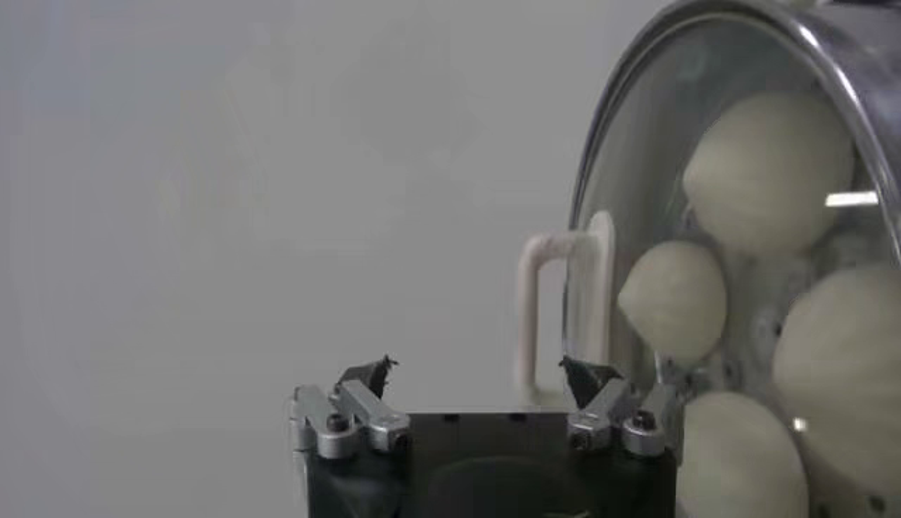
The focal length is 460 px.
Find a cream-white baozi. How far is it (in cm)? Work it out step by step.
Pixel: (670, 301)
Opposite edges: (652, 348), (702, 248)
Apparent size = √((702 − 652)² + (348 − 248)²) = 112 px
Physical size ≈ 6.8 cm
Distance from the camera = focal length × physical size / apparent size = 460 × 6.8 / 112 = 27.9 cm
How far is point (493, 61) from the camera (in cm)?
52.8
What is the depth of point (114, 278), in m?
0.54
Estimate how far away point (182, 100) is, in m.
0.52
